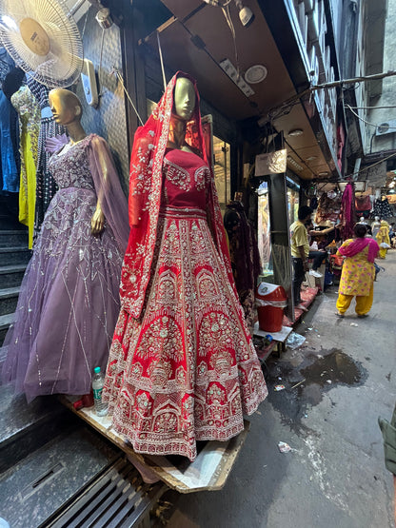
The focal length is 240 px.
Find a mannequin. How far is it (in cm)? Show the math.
Pixel: (177, 295)
Opposite edges: (171, 81), (183, 455)
Span in the image = sqrt((183 - 171)**2 + (455 - 81)**2) = 374 px
True span ~ 164.6 cm
Depth = focal length * true span / span in the image = 240 * 164.6 / 374 = 105.6 cm
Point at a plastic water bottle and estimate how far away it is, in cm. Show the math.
Pixel: (98, 392)
Opposite edges: (96, 366), (101, 415)
Span in the image = sqrt((101 - 96)**2 + (415 - 366)**2) = 49 px
True span ~ 23.3 cm
Depth = focal length * true span / span in the image = 240 * 23.3 / 49 = 114.1 cm
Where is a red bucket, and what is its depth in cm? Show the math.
Pixel: (270, 306)
Opposite edges: (268, 283), (271, 331)
Span in the image = sqrt((271 - 268)**2 + (331 - 283)**2) = 48 px
True span ~ 47.2 cm
Depth = focal length * true span / span in the image = 240 * 47.2 / 48 = 236.0 cm
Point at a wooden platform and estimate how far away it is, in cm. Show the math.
Pixel: (164, 466)
Opposite edges: (59, 398), (228, 474)
Span in the image = sqrt((228 - 59)**2 + (474 - 398)**2) = 185 px
True span ~ 73.6 cm
Depth = focal length * true span / span in the image = 240 * 73.6 / 185 = 95.5 cm
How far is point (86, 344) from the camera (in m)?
1.225
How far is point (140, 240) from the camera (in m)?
1.131
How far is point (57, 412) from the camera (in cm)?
125.9
